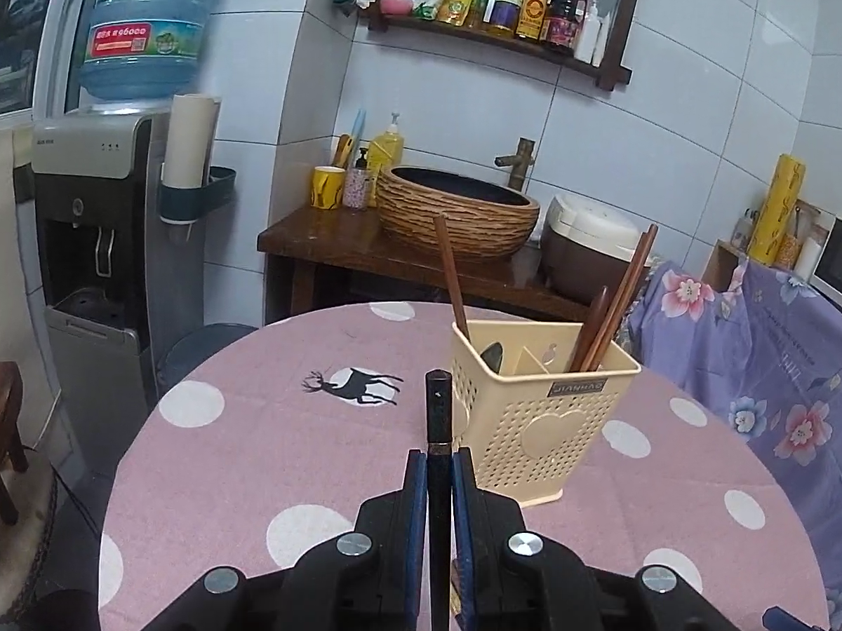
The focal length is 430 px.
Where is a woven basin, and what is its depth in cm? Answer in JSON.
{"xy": [491, 221], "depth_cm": 83.3}
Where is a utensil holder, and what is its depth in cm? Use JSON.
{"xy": [530, 421], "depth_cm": 29.2}
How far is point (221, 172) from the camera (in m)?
0.766
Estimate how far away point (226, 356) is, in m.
0.451
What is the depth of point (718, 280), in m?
1.211
